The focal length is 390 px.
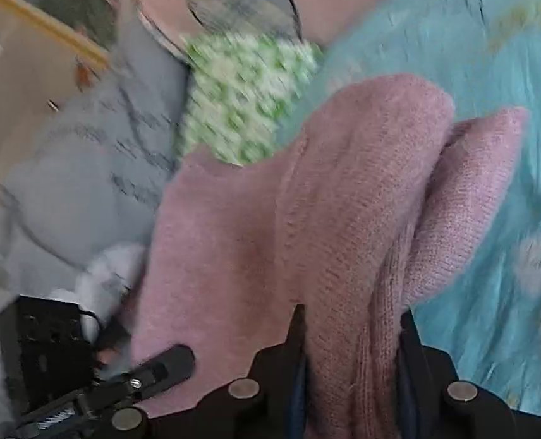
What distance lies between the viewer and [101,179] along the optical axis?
0.631 metres

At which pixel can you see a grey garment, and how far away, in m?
(99, 178), 0.631 m

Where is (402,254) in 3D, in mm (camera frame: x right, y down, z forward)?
(34, 9, 98)

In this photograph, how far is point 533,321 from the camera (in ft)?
0.455

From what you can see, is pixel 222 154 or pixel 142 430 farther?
pixel 222 154

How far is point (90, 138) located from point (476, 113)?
0.649 m

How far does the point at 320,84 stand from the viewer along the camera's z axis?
469 millimetres

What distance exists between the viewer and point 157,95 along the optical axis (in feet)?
2.177

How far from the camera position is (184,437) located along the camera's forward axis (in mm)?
71

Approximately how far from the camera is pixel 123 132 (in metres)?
0.662

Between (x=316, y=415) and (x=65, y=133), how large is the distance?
2.443ft

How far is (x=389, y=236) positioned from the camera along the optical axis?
98 mm

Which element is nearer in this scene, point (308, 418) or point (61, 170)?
point (308, 418)

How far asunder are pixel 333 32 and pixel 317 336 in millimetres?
481

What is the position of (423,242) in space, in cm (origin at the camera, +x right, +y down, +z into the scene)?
(4.2, 0.6, 10.0)

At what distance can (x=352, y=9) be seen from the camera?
16.79 inches

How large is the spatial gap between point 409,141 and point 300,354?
0.221 ft

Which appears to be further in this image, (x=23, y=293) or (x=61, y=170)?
(x=61, y=170)
